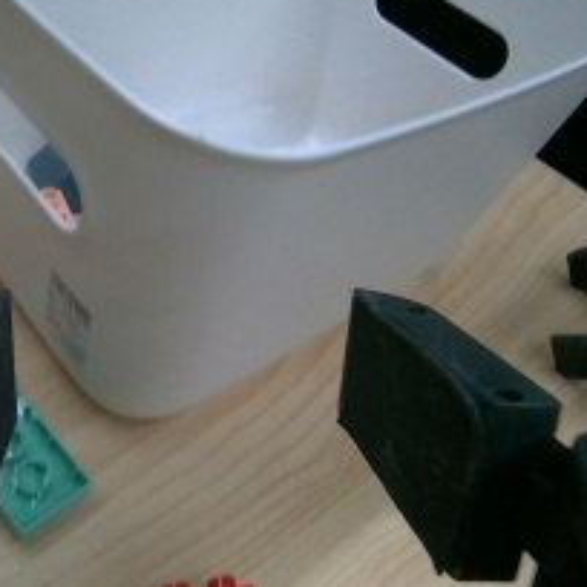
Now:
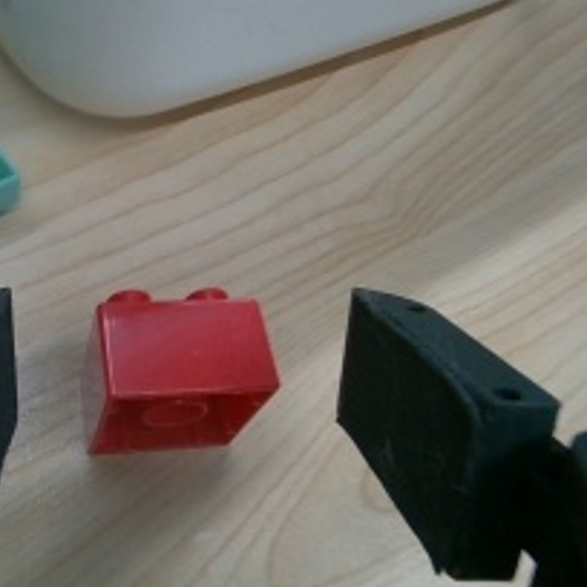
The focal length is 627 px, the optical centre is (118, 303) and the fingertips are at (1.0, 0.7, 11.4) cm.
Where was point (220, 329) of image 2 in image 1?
out of view
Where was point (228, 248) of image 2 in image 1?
[227, 511]
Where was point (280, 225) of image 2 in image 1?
[261, 488]
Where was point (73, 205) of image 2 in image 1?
[122, 486]
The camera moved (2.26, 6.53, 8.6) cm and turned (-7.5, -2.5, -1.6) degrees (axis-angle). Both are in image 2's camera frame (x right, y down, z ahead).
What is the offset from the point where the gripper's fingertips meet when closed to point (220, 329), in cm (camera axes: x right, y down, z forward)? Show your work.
Match in image 1: out of view, so can't triangulate
Depth by eye ≈ 11.6 cm
Right of the camera = (x − centre x) × depth ÷ focal length = (220 − 118) × 11.6 ÷ 627 = 1.9 cm
Down from the camera = (y − centre y) × depth ÷ focal length = (329 − 303) × 11.6 ÷ 627 = 0.5 cm
Offset = (right, down, depth) − fingertips = (1.9, 0.5, 11.6) − (1.0, 0.7, 11.4) = (0.9, -0.2, 0.2) cm
Between the fingers? yes
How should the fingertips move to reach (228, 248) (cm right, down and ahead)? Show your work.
Match in image 1: (227, 511)
Lens distortion: small
Corrected for the turn = (227, 511) rotated by (7.5, 2.5, 1.6) degrees = (247, 428)
Shift in y = 428 − 248 = 180 px
Pixels from centre = 428 − 303 = 125 px
Depth = (focal length × move down − pixels from centre × move ahead) ÷ shift = (627 × 6.53 − 125 × 8.6) ÷ 180 = (4094.31 − 1075) ÷ 180 = 3019.31 ÷ 180 = 16.8 cm
Right of the camera = (x − centre x) × depth ÷ focal length = (228 − 118) × 16.8 ÷ 627 = 2.9 cm
Down from the camera = (y − centre y) × depth ÷ focal length = (248 − 303) × 16.8 ÷ 627 = -1.5 cm
Offset = (right, down, depth) − fingertips = (2.9, -1.5, 16.8) − (1.0, 0.7, 11.4) = (1.9, -2.2, 5.4) cm
Between the fingers? no
